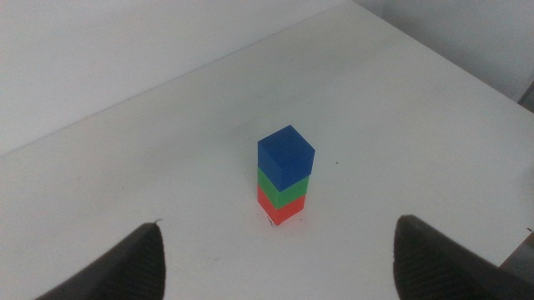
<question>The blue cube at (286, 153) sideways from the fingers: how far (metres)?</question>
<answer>Right 0.020 m.</answer>
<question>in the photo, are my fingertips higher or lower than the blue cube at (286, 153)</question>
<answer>Lower.</answer>
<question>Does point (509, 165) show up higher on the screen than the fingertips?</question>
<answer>Yes.</answer>
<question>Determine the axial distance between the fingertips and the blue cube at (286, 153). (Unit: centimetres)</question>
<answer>Around 31.3 cm.</answer>
